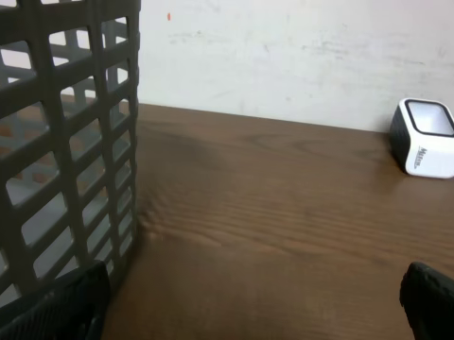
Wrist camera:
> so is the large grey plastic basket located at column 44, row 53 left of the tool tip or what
Yes
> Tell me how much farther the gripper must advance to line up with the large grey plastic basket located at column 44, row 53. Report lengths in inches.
2.2 inches
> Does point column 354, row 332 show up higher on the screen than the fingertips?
No
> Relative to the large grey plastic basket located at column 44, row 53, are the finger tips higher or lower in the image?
Lower
